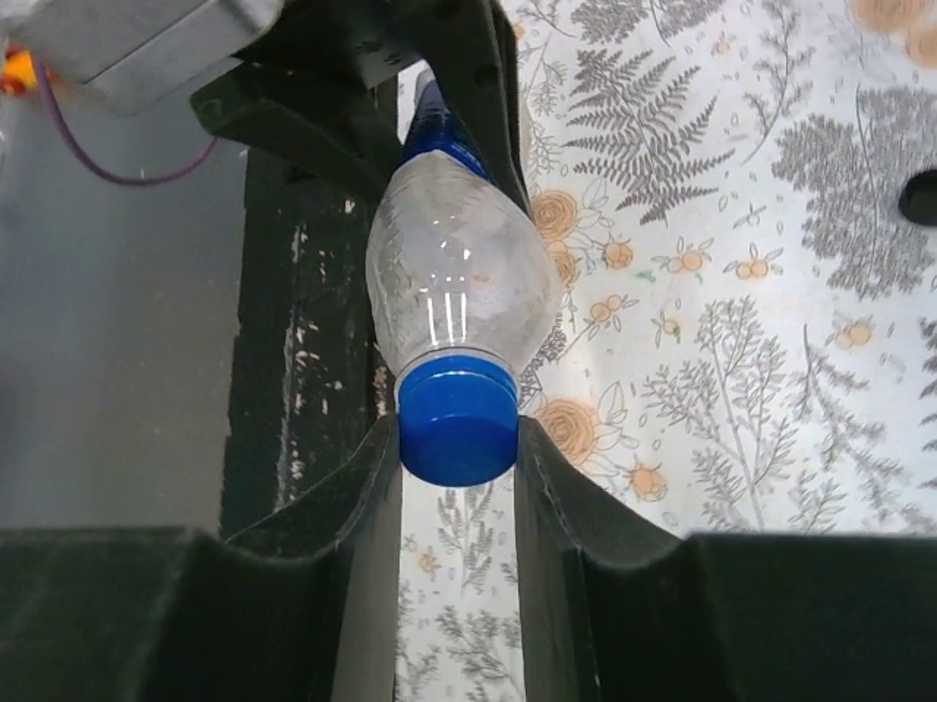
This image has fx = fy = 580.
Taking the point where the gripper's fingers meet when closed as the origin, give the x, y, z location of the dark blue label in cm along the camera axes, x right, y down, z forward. [-1.0, -9.9, 5.2]
